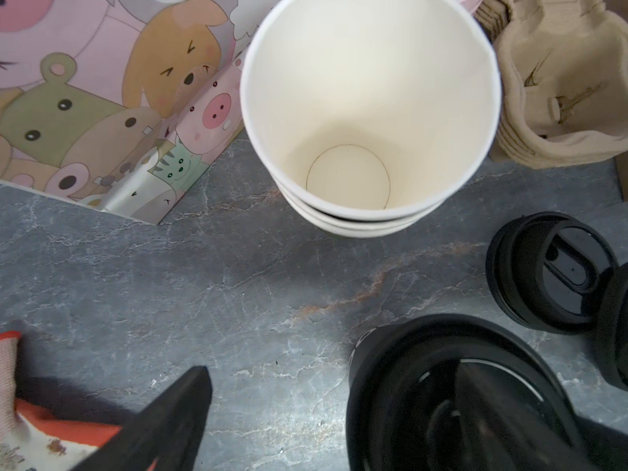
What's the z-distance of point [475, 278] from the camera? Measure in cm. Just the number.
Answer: 21.8
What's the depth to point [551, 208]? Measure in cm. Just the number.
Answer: 22.3
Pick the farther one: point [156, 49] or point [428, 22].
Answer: point [156, 49]
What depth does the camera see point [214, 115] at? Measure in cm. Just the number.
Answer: 20.2
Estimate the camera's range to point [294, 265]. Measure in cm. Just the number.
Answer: 22.5
